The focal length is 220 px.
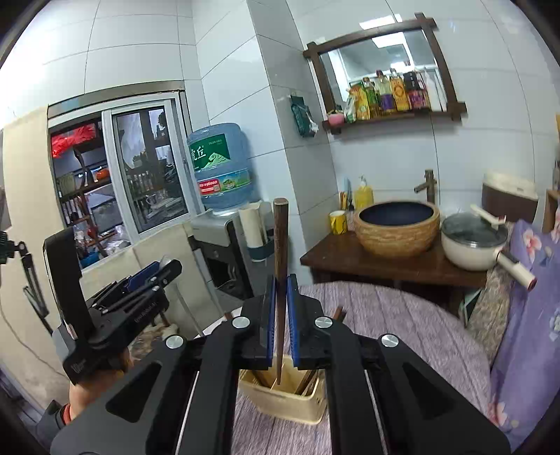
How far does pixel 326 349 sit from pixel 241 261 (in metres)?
0.885

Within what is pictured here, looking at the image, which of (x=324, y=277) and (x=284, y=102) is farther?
(x=324, y=277)

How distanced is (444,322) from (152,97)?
4.951ft

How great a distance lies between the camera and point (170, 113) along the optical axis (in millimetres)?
947

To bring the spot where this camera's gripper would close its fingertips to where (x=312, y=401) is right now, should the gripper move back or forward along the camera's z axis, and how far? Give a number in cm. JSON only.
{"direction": "forward", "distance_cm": 10.2}

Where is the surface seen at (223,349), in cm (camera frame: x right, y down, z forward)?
(-2.0, 4.3, 6.4)

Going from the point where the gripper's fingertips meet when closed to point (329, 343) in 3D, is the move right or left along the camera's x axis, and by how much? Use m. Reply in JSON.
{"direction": "right", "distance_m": 0.017}

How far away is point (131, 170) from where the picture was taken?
0.883 metres

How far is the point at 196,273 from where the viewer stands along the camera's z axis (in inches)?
43.58

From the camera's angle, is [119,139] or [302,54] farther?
[302,54]

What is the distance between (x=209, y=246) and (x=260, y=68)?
0.874 meters

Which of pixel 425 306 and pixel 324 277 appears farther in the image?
pixel 324 277

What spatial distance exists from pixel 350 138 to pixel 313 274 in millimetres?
748

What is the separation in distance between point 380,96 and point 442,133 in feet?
1.141

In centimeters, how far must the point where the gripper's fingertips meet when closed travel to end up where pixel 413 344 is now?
46.8

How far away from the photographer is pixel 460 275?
519 millimetres

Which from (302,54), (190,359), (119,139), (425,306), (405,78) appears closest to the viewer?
(190,359)

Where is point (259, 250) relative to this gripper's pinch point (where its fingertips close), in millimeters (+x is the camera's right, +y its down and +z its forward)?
(-88, 64, 765)

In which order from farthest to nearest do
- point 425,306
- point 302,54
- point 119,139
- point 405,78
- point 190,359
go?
point 302,54 → point 119,139 → point 405,78 → point 425,306 → point 190,359

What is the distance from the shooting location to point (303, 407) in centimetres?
23.8

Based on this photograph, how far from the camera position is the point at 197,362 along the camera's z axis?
0.063m

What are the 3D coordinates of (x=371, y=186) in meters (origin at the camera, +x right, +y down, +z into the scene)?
(0.489, -0.213, 1.082)

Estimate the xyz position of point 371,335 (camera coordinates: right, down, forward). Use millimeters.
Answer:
(227, 273, 454)

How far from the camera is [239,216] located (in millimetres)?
895

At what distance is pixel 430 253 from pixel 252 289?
801mm

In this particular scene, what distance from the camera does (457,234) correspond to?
21.12 inches

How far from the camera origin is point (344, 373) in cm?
5.3
